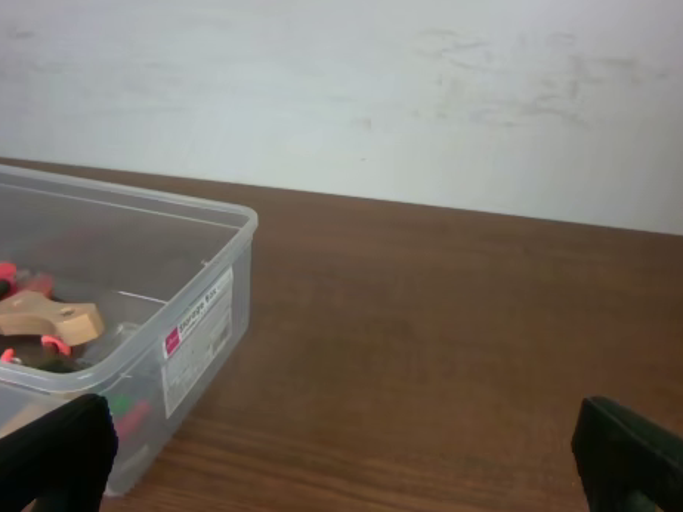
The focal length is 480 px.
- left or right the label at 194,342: Left
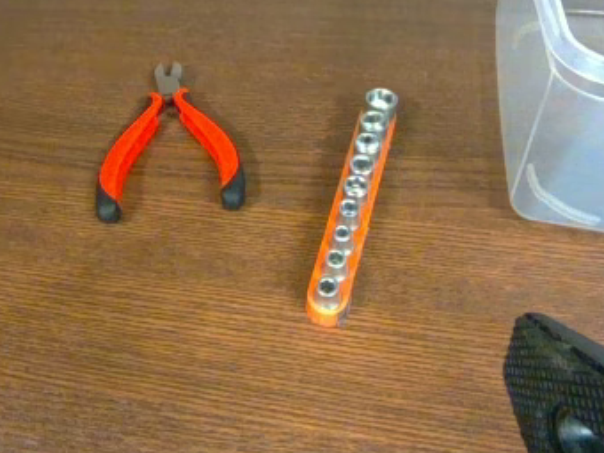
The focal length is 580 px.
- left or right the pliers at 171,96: Left
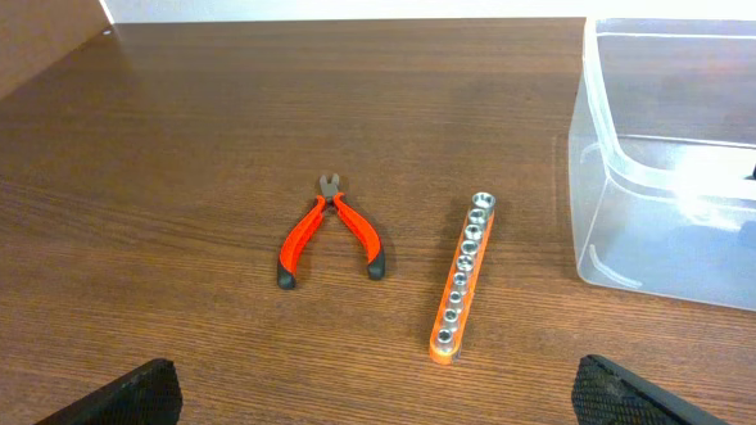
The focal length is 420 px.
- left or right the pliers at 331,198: Left
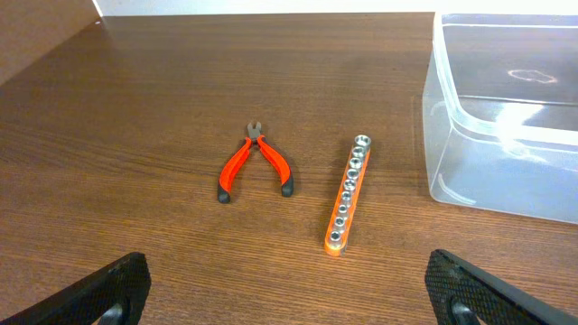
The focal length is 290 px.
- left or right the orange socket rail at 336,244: Right
